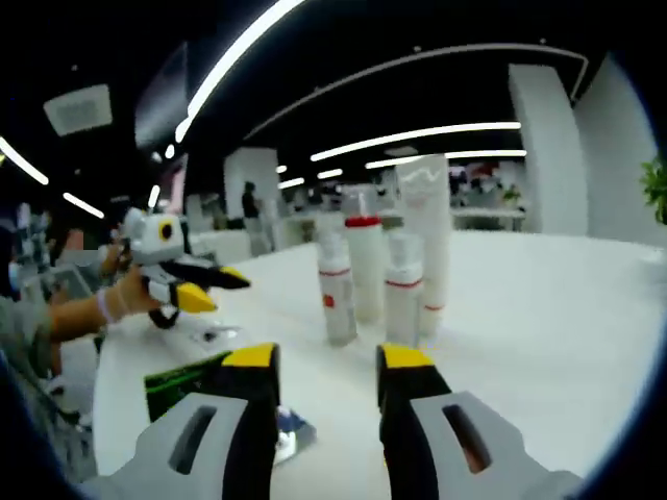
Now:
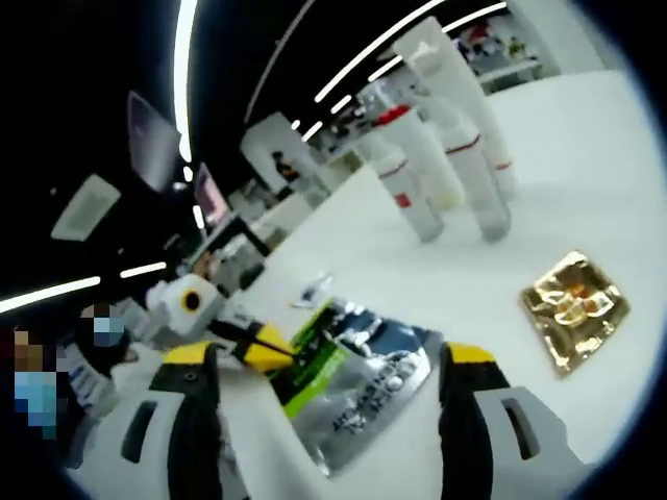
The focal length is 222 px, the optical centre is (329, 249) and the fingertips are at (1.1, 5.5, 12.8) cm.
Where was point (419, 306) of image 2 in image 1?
[301, 398]
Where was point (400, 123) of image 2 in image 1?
[361, 234]
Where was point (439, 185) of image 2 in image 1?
[367, 300]
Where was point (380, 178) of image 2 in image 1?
[319, 272]
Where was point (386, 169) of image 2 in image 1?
[327, 269]
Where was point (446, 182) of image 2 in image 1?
[374, 301]
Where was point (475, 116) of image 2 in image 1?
[428, 259]
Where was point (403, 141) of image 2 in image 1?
[355, 252]
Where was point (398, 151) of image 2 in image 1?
[346, 258]
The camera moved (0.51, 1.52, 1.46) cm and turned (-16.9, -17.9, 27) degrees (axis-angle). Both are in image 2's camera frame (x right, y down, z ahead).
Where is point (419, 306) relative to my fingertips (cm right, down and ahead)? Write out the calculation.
In image 1: (301, 398)
Lens distortion: too large to triangulate
Depth by eye ≈ 15.9 cm
Right of the camera ≈ 7.0 cm
Down from the camera ≈ 4.5 cm
From the fingertips = (right, down, depth) - fingertips = (7.0, 4.5, 15.9) - (1.1, 5.5, 12.8) = (5.9, -1.0, 3.1) cm
Between the fingers? no
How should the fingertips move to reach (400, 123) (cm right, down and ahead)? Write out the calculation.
In image 1: (361, 234)
Lens distortion: too large to triangulate
Depth by eye ≈ 19.4 cm
Right of the camera ≈ 7.3 cm
Down from the camera ≈ -13.1 cm
From the fingertips = (right, down, depth) - fingertips = (7.3, -13.1, 19.4) - (1.1, 5.5, 12.8) = (6.2, -18.6, 6.6) cm
Between the fingers? no
